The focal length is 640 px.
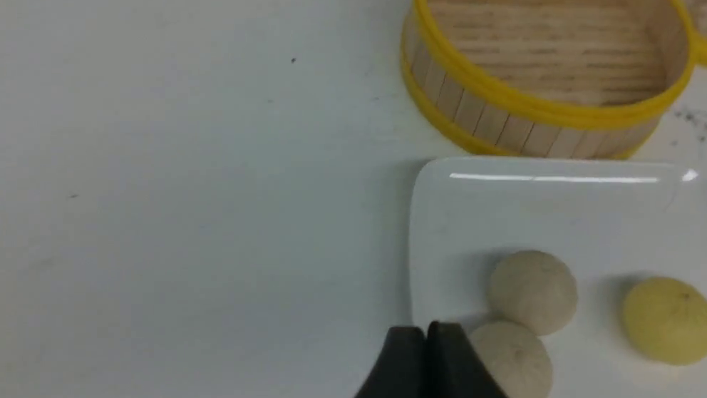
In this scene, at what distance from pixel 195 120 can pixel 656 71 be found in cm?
35.2

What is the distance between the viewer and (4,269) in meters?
0.379

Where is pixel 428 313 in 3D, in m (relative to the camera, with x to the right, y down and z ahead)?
(0.046, 0.069, 0.387)

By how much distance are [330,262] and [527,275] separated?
0.122 meters

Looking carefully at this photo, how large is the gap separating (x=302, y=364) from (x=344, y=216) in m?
0.106

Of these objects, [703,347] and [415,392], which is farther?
[703,347]

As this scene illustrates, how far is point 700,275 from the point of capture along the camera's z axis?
16.74 inches

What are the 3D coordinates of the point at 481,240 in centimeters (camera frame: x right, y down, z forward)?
(8.5, 2.7, 42.1)

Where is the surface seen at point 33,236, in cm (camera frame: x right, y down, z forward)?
(-18.7, 2.2, 39.3)

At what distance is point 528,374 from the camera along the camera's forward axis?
1.095 feet

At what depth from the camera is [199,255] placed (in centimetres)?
39.8

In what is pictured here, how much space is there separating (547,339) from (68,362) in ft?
0.887

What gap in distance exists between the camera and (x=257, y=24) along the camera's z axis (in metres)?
0.523

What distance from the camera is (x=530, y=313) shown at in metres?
0.364

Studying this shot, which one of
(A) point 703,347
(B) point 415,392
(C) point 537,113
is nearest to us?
(B) point 415,392

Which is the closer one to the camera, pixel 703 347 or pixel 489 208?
pixel 703 347

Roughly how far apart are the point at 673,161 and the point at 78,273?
429 millimetres

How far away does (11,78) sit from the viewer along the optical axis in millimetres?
462

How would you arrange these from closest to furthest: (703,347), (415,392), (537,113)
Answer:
(415,392), (703,347), (537,113)

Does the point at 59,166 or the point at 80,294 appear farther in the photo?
the point at 59,166

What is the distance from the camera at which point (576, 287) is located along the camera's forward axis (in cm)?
37.7

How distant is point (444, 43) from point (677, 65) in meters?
0.187

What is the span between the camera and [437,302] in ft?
1.287
